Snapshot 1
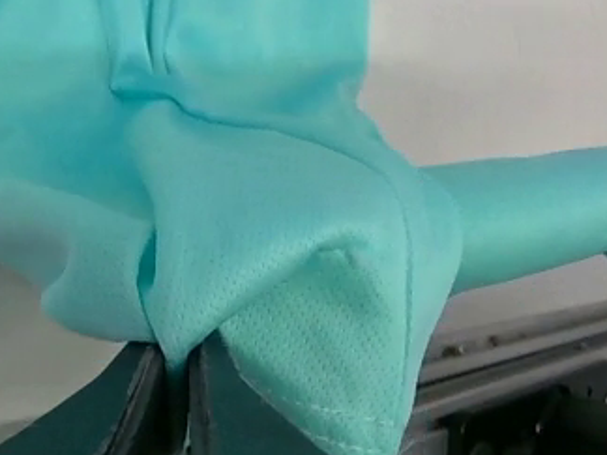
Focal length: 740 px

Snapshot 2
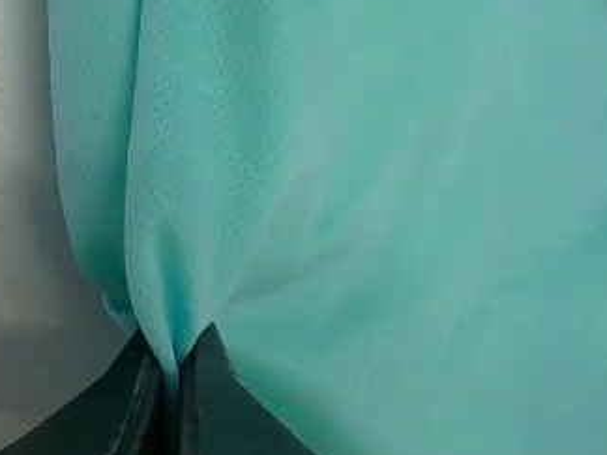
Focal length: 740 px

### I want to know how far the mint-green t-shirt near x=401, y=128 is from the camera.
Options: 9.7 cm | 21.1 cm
21.1 cm

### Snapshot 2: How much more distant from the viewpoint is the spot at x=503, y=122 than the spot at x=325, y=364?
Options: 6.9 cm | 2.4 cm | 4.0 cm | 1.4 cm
4.0 cm

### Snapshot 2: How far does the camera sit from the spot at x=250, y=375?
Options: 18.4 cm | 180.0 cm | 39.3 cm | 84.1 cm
18.4 cm

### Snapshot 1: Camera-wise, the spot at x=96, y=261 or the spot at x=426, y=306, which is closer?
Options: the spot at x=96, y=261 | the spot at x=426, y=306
the spot at x=96, y=261

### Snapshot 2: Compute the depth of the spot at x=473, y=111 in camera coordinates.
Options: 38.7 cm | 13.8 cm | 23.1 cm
23.1 cm

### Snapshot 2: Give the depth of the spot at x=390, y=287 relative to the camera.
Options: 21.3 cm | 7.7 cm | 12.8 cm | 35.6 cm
21.3 cm

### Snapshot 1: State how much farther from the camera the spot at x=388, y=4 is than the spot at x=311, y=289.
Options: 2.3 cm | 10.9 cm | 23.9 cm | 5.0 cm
23.9 cm

